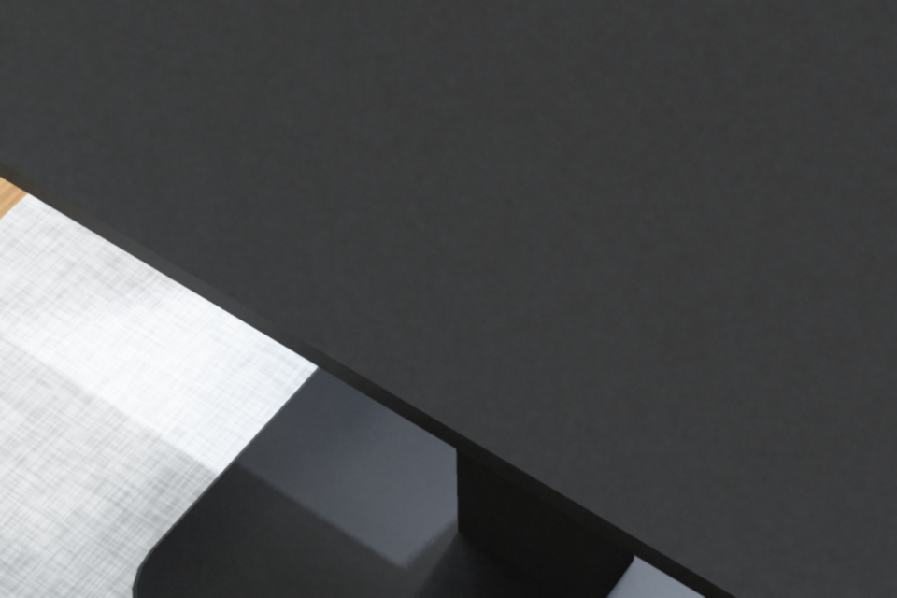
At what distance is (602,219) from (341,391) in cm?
24.5

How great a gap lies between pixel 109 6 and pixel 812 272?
21.2cm

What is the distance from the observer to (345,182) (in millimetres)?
466

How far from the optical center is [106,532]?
2.009 ft

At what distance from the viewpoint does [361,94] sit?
43.3cm

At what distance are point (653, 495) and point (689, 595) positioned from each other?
11.4cm

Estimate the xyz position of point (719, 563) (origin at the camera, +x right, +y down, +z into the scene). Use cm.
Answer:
(7.5, 7.3, 48.4)

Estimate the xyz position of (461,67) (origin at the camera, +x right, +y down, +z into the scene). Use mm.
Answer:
(3, -53, 401)

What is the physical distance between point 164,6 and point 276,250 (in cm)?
8.8

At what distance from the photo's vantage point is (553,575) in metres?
0.577

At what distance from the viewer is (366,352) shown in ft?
1.727

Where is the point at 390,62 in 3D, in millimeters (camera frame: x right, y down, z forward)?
(-14, -56, 416)

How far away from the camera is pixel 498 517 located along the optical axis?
1.878 ft

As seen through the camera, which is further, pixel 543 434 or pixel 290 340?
pixel 290 340

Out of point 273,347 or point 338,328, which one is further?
point 273,347

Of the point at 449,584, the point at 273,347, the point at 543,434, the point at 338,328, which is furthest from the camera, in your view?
the point at 273,347

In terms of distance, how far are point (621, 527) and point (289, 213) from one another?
13.1 centimetres

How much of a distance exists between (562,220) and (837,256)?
2.96 inches

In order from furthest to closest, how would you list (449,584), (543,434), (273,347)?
(273,347)
(449,584)
(543,434)

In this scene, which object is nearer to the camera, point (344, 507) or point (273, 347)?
point (344, 507)

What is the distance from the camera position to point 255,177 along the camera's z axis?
0.494 m

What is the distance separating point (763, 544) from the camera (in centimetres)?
46.3

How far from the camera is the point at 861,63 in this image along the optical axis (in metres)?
0.325
